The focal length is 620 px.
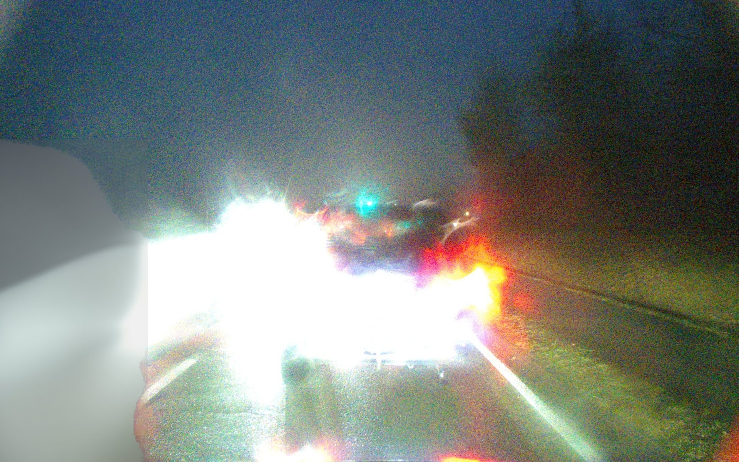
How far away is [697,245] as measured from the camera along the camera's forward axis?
51.6 feet

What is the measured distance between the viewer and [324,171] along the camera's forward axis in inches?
210

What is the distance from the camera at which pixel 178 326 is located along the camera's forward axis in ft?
30.7

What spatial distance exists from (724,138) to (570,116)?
8.41 meters

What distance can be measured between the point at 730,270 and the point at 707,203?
2.79 meters

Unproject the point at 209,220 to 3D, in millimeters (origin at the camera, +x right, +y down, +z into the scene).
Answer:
(-7372, -292, 27642)

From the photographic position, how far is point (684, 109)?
17.3 metres

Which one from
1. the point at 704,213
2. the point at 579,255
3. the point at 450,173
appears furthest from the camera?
the point at 579,255

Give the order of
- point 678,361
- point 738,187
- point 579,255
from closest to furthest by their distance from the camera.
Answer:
point 678,361 → point 738,187 → point 579,255

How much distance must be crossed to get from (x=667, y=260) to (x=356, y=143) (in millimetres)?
13268

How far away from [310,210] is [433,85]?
1.50 m

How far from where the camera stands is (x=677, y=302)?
505 inches

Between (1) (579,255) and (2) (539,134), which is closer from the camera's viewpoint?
(1) (579,255)

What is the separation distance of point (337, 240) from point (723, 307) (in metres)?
9.25

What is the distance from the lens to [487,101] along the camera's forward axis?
3633 cm

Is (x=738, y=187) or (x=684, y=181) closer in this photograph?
(x=738, y=187)

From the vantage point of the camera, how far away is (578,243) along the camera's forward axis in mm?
24066

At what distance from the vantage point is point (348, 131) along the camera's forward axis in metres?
5.25

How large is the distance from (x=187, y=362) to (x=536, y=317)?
538cm

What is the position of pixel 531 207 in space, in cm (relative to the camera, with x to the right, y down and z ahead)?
(811, -99, 3223)

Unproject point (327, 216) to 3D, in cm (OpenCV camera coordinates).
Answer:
(-42, -9, 540)

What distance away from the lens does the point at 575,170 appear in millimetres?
24809

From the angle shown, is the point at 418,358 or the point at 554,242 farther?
the point at 554,242
